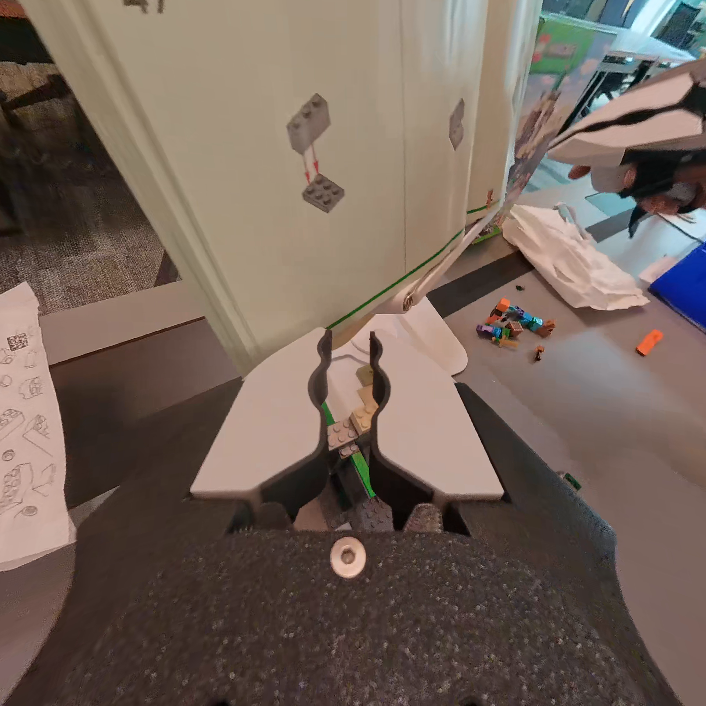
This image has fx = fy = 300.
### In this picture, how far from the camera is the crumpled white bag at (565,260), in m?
0.511

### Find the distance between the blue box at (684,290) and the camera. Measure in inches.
21.8

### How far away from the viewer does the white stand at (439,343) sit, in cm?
39.0

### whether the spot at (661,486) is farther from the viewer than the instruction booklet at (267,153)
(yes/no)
Yes

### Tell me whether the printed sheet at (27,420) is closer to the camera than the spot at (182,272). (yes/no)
No

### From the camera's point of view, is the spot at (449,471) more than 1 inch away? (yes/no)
Yes

